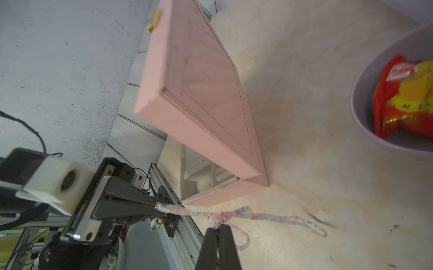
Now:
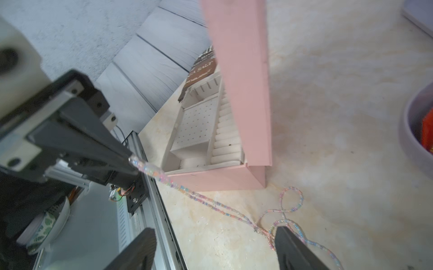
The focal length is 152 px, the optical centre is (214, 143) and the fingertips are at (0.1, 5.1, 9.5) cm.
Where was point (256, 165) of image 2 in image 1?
[249, 177]
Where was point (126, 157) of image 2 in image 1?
[154, 205]
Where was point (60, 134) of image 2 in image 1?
[109, 206]
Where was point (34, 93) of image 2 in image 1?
[87, 186]
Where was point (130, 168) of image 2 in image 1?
[160, 213]
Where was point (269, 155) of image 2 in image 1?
[254, 170]
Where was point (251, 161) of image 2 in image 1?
[243, 176]
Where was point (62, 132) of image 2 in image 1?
[110, 204]
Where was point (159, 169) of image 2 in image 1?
[179, 206]
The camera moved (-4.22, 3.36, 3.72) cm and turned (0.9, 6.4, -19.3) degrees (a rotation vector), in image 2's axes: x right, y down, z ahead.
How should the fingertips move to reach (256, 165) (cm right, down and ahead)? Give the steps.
Match in image 1: (249, 177)
Lens distortion: small
With the camera's turn undone = (249, 177) rotated by (-0.9, -6.4, 19.3) degrees = (219, 186)
Disparity in x = 219 - 256 = -37 px
Pixels from centre = 219 - 214 = 5 px
Depth = (focal length × move right - pixels from centre × move ahead) / disparity = (152 × (-4.22) - 5 × 3.72) / (-37) = (-641.44 - 18.6) / (-37) = -660.04 / (-37) = 17.8 cm
Right of the camera ≈ 5.0 cm
Down from the camera ≈ 2.3 cm
Offset = (right, down, depth) - fingertips = (5.0, 2.3, 17.8) - (0.1, 5.1, 9.5) = (4.9, -2.8, 8.3) cm
Between the fingers? no
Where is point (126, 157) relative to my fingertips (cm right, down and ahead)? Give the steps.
Match in image 1: (154, 205)
Lens distortion: small, but non-square pixels can throw off triangulation
Estimated depth ≈ 14.8 cm
Right of the camera ≈ -8.6 cm
Down from the camera ≈ 1.2 cm
Offset = (right, down, depth) - fingertips = (-8.6, 1.2, 14.8) - (0.1, 5.1, 9.5) = (-8.7, -3.9, 5.3) cm
Between the fingers? no
